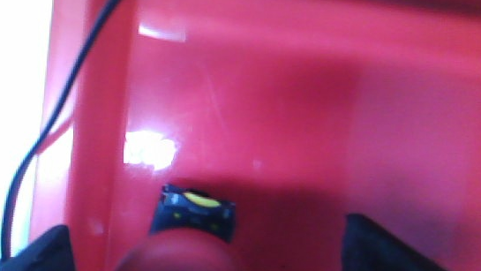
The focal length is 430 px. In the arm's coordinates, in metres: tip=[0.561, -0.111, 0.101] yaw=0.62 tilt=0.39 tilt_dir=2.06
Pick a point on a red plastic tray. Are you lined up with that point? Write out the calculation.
Red plastic tray: pixel (310, 93)
Where the gripper would land: (215, 254)
Error right in the picture ≈ 0.045 m
Error up in the picture ≈ 0.050 m
Picture right, in the arm's axes = (cos(yaw), sin(yaw)) = (cos(0.62), sin(0.62)) = (0.814, 0.581)
Picture up, in the arm's axes = (-sin(yaw), cos(yaw)) = (-0.581, 0.814)
Move = error right * picture right + error up * picture up = 0.045 * (0.814, 0.581) + 0.050 * (-0.581, 0.814) = (0.008, 0.067) m
Target = tip + move = (0.561, -0.111) + (0.008, 0.067) = (0.569, -0.044) m
Length of the move = sqrt(0.008^2 + 0.067^2) = 0.067 m
Lined up (within 0.02 m)? 0.067 >= 0.02, so no
